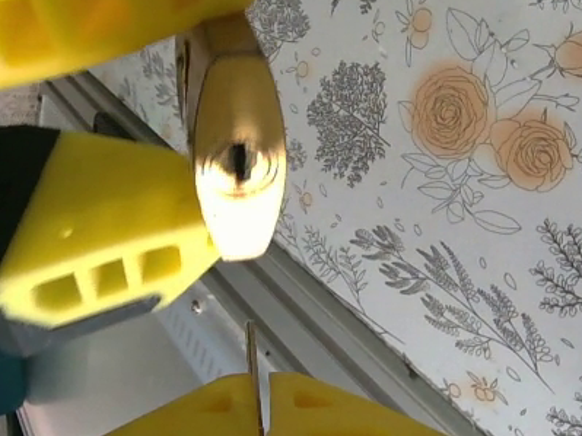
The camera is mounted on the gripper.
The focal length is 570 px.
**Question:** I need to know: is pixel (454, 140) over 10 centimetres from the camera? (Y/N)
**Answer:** Y

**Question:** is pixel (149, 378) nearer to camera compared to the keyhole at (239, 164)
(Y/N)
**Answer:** N

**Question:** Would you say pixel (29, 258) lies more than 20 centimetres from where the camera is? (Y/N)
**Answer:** N

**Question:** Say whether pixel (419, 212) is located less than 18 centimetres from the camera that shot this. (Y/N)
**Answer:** N

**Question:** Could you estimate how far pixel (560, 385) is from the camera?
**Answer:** approximately 21.9 centimetres

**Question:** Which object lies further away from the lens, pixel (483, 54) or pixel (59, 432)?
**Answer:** pixel (59, 432)

